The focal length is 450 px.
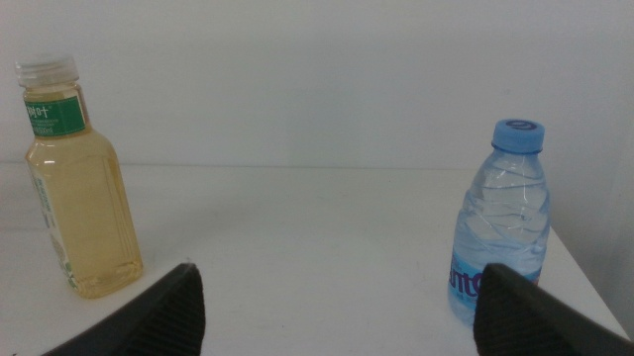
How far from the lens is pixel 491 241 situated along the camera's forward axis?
12.16 inches

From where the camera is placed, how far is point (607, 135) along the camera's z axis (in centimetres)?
59.4

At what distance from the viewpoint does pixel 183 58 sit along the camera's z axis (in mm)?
601

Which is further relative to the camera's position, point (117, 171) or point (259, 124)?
point (259, 124)

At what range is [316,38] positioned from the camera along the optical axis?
0.57 metres

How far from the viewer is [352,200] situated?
0.56 metres

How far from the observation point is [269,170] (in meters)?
0.64

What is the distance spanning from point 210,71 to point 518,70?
400 millimetres

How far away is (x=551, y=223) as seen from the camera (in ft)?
2.17

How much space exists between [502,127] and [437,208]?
249 millimetres

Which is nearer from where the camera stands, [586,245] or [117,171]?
[117,171]

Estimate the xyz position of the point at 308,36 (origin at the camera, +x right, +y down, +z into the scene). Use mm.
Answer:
(-11, -180, 572)

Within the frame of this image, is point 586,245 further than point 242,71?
Yes

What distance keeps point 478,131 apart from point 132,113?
0.49 m

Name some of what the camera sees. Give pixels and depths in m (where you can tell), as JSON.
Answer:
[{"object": "tea bottle", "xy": [80, 188], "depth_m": 0.354}, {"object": "blue-capped water bottle", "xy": [500, 222]}]

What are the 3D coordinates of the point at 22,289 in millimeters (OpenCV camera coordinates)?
(-263, 101, 401)

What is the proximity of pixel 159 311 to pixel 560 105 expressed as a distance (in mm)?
614

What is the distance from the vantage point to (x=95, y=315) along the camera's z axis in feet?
1.23
